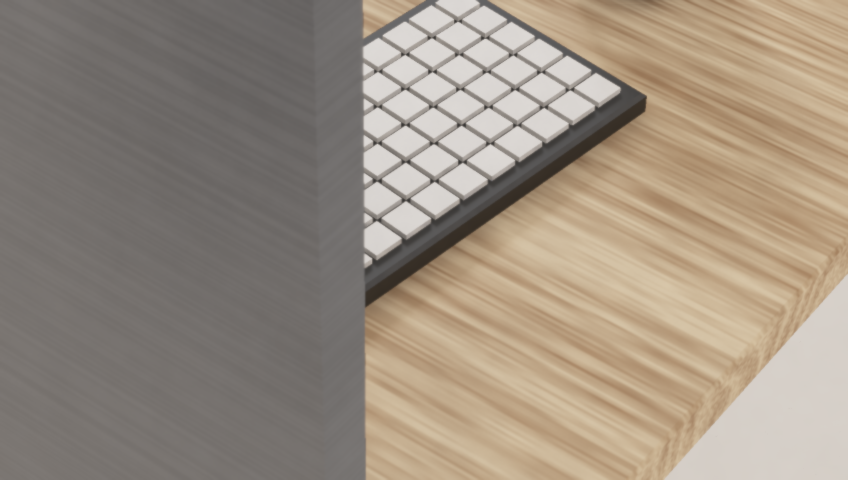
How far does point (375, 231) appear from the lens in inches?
41.21

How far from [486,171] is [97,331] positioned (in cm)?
37.7

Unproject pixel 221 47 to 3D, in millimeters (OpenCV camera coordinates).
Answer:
(-53, -51, 604)

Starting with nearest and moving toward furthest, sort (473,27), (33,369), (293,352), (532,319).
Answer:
(293,352) < (33,369) < (532,319) < (473,27)

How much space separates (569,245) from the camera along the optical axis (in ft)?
3.498

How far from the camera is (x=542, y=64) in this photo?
1136 mm

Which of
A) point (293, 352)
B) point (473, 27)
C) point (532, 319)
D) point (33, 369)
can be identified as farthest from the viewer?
point (473, 27)

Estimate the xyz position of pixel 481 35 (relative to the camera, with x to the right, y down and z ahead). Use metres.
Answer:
(0.029, -0.103, 1.156)

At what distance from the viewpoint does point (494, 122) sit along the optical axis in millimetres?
1103

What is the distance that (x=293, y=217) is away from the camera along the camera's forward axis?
62.7 cm

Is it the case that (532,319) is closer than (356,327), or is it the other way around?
(356,327)

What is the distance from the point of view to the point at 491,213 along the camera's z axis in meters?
1.073

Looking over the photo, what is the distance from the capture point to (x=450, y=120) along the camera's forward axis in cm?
110.4

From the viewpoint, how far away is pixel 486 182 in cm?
107.4

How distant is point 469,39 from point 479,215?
0.401ft

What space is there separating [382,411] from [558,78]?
0.223m

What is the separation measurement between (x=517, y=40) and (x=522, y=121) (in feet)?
0.193

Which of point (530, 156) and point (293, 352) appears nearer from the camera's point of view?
point (293, 352)

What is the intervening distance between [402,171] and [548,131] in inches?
2.99

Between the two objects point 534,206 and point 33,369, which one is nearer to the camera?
point 33,369

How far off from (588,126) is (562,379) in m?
0.156

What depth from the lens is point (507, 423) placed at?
0.985 m

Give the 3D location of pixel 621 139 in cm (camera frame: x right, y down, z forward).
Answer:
(9.7, -4.9, 112.1)
